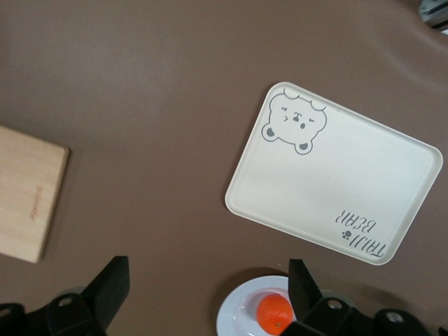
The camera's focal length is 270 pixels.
What's the remaining forward stroke to the orange?
(A) 0.34 m
(B) 0.16 m
-> A
In the image, to point at the orange, up or down for the end effector?
(A) up
(B) down
-> B
Looking at the image, how far left or right of the fingertips is the orange?
(A) left by 0.10 m
(B) right by 0.10 m
-> B
